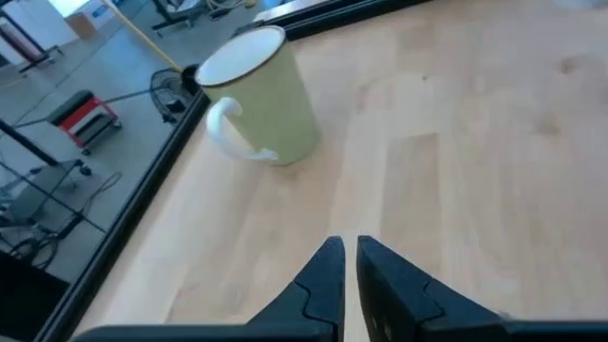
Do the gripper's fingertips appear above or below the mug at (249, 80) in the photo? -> below
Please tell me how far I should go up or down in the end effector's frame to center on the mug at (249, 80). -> up 3.9 centimeters
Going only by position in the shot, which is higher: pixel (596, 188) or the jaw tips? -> pixel (596, 188)
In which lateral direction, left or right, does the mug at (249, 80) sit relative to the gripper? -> left
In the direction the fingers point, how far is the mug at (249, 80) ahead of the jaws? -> approximately 21.5 centimeters
